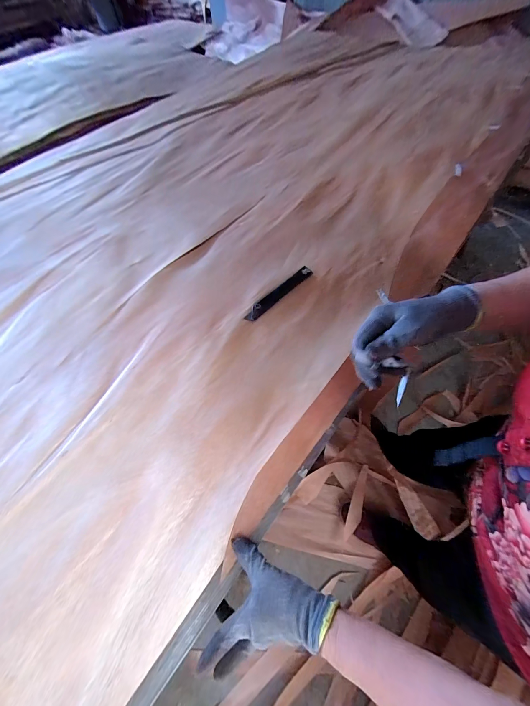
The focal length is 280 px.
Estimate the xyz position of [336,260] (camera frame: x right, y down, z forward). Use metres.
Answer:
(0.148, -0.192, 0.573)

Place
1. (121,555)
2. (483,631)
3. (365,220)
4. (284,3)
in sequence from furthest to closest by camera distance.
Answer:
1. (284,3)
2. (365,220)
3. (483,631)
4. (121,555)

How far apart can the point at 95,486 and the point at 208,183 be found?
0.681 m

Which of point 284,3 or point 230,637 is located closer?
point 230,637

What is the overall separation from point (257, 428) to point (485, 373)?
1.305 meters

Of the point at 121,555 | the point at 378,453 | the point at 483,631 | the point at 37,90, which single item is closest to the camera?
the point at 121,555

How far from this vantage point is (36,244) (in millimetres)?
570

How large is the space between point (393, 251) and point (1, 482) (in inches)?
30.44

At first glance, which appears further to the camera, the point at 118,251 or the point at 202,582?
the point at 118,251

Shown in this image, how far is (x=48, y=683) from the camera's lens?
29.4 centimetres

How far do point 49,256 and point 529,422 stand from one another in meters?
0.779

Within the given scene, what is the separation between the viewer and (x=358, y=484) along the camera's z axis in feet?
3.364

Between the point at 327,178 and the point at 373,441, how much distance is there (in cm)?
91.2

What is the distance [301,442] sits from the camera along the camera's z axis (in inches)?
16.21

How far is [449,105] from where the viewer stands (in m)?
0.934

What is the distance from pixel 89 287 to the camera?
0.526 metres

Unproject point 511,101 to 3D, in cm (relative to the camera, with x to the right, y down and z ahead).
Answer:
(86.3, -88.0, 96.8)

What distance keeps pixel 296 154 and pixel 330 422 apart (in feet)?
2.446

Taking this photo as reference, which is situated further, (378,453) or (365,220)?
(378,453)

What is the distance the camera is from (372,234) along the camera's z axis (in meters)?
0.624

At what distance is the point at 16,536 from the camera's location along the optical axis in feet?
1.109

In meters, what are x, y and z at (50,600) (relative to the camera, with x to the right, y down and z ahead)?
(-0.247, 0.286, 0.319)

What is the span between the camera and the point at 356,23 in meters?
1.334
